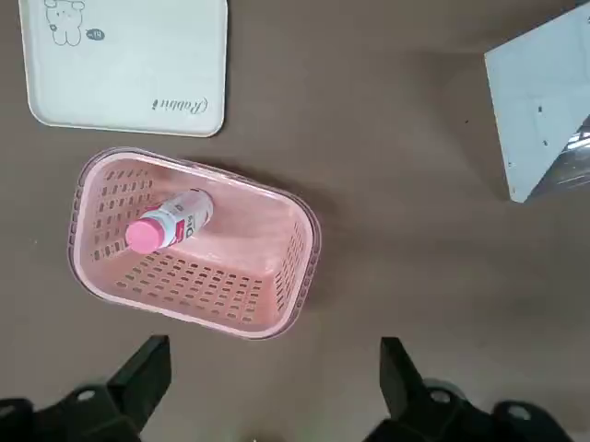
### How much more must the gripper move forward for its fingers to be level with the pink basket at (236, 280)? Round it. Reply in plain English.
To be level with the pink basket at (236, 280), the gripper must still advance 42 cm.

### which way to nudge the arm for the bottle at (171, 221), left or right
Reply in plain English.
From the hand's current position, the bottle at (171, 221) is to the left.

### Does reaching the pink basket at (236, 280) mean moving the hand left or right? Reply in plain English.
From the hand's current position, the pink basket at (236, 280) is to the left.

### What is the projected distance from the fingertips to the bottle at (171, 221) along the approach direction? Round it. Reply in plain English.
The remaining forward travel before the fingers are even with the bottle at (171, 221) is 27 cm.

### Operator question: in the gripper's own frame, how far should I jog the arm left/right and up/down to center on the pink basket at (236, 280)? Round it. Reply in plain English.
In the tool frame, pointing the fingers straight at the pink basket at (236, 280) calls for a shift of 10 cm to the left and 9 cm down.

